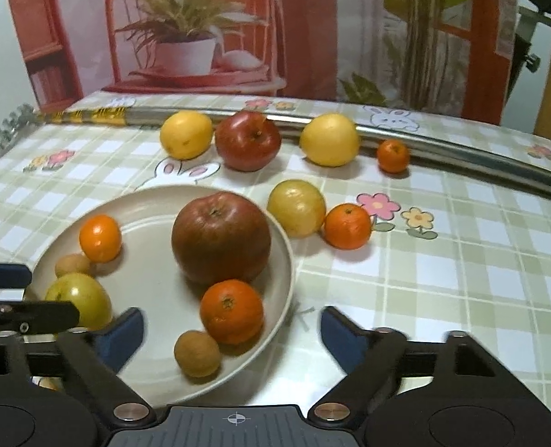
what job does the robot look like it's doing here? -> It looks like it's moving fruit onto or off the plate, though one frame doesn't show which.
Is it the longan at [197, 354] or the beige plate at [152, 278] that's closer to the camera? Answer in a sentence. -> When the longan at [197, 354] and the beige plate at [152, 278] are compared by distance to the camera, the closer is the longan.
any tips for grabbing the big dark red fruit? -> Open the jaws wide, grip it gently around its middle and avoid bumping the fruit next to it.
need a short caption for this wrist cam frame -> Round fruits on and around a plate on a checked tablecloth, with a gripper in the foreground.
